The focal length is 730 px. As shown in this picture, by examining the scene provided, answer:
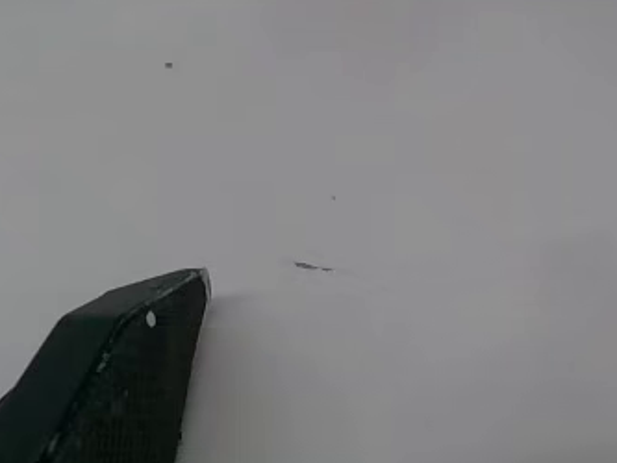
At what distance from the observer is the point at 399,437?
0.102 metres

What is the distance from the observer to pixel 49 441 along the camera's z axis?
6.4 centimetres

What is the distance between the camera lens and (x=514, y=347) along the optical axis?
0.368 feet

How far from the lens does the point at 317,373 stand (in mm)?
107

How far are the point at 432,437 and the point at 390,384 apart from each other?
1.0cm

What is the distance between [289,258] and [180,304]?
1.16 inches

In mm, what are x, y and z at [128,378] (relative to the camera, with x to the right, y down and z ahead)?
(-18, 15, 77)

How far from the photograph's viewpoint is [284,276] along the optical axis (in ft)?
0.393

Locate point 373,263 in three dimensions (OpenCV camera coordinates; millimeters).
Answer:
(11, 6, 124)

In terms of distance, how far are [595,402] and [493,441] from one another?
1.7 cm

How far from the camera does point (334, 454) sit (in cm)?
9.9

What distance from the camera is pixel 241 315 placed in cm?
11.3

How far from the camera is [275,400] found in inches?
4.08

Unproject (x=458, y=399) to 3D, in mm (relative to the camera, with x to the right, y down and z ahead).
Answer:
(22, 25, 106)

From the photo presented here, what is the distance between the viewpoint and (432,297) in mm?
119
